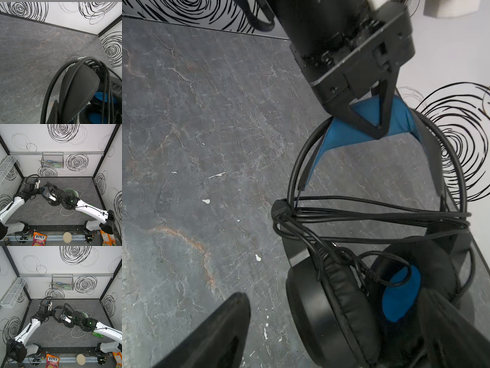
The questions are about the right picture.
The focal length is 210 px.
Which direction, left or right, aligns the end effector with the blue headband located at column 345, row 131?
right
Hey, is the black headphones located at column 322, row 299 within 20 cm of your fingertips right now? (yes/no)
Yes.
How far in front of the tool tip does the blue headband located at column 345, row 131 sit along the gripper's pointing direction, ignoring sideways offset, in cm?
12.9
